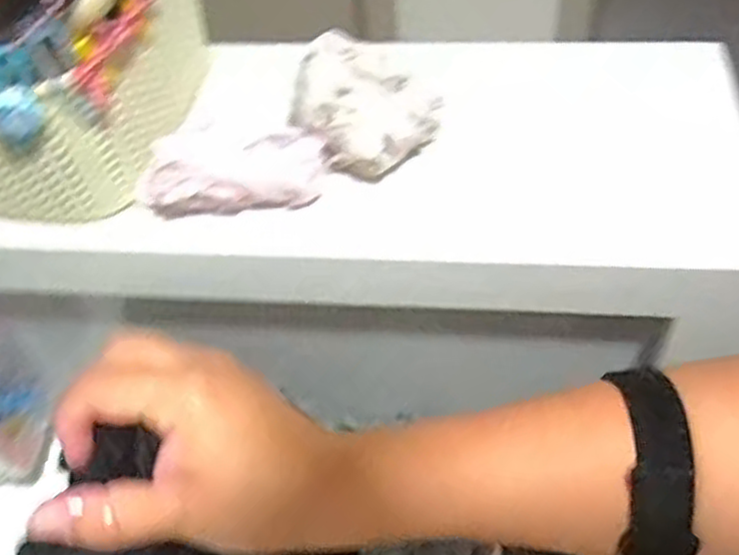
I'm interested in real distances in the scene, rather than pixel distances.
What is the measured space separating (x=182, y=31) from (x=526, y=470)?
0.33m

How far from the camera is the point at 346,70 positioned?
424 mm

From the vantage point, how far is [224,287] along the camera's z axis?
17.47 inches

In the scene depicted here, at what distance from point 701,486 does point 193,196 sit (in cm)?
27.9

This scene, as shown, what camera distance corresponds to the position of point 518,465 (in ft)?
0.97

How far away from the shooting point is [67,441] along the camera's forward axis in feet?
1.01

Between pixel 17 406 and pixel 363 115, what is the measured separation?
33.9 centimetres

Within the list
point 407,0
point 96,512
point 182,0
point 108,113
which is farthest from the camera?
point 407,0

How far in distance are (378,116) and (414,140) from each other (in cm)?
2.7

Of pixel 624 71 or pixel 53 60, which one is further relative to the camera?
pixel 624 71

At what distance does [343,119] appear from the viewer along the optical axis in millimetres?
416

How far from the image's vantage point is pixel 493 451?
11.76 inches

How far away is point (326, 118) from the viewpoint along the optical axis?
1.379 feet

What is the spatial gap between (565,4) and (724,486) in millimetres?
1584

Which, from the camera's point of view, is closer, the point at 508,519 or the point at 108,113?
the point at 508,519

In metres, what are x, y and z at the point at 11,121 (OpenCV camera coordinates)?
(-0.166, -0.072, 0.356)

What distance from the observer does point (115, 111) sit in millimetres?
392

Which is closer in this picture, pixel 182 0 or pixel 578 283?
pixel 578 283

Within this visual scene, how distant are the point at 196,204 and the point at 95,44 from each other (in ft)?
0.32

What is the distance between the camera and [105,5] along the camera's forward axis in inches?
13.98

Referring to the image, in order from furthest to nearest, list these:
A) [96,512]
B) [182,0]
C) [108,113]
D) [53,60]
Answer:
[182,0], [108,113], [53,60], [96,512]

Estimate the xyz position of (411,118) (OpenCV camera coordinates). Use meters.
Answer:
(0.022, -0.086, 0.416)

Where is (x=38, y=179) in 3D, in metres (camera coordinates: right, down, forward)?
(-0.173, -0.051, 0.403)
